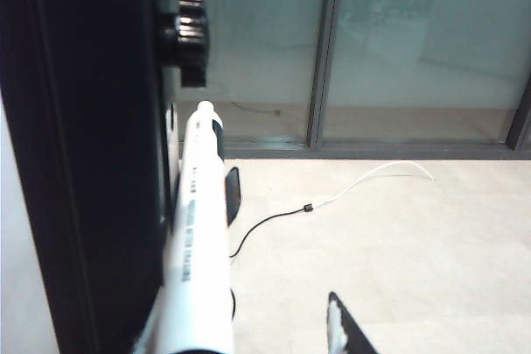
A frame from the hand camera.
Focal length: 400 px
[request] Which side edge of the image is the slim white marker pen at x=197, y=232 not nearer to than the black post at x=80, y=135, left or right?
[reply] left
[request] If the slim white marker pen at x=197, y=232 were pushed sideways until it fit snugly against the black post at x=80, y=135, which way would it travel in the photo, right or left?
[reply] left
